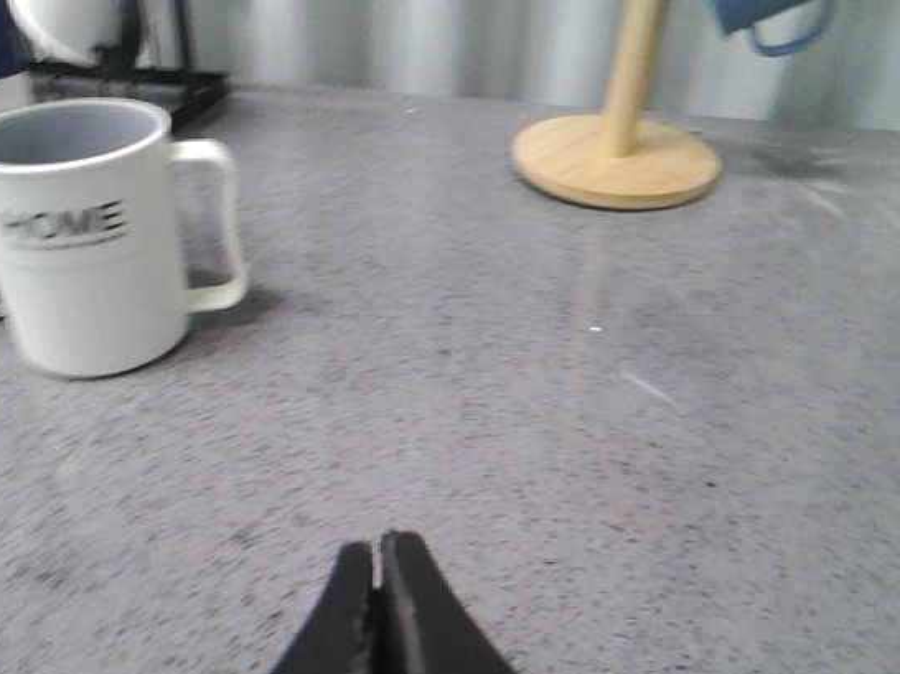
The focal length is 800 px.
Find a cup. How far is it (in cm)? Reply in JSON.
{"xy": [66, 180], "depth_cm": 29.1}
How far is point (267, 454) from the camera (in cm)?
30.8
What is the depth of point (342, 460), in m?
0.304
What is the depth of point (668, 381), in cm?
33.9
